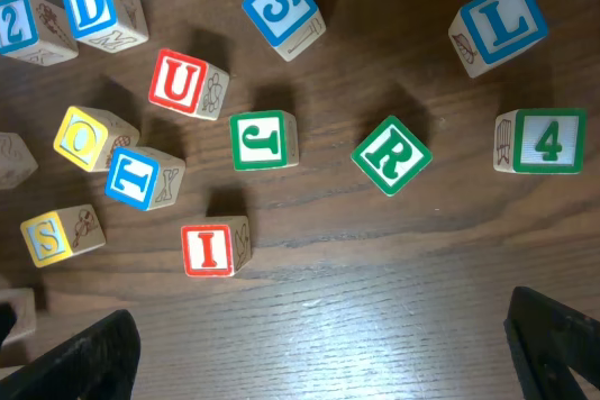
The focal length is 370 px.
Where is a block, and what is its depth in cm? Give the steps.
Location: (217, 238)
Opposite edges: (183, 249), (251, 245)
Span in pixels = √((251 − 183)² + (249 − 245)²) = 68 px
Actual span ≈ 3.9 cm
Depth = focal length × actual span / span in pixels = 370 × 3.9 / 68 = 21.2 cm
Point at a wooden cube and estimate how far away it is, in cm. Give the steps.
Location: (62, 233)
Opposite edges: (55, 210), (70, 257)
Span in pixels = √((70 − 55)² + (257 − 210)²) = 49 px
Actual span ≈ 3.0 cm
Depth = focal length × actual span / span in pixels = 370 × 3.0 / 49 = 22.7 cm
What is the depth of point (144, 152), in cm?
21.1
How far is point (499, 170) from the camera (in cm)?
19.2
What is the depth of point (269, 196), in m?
0.227
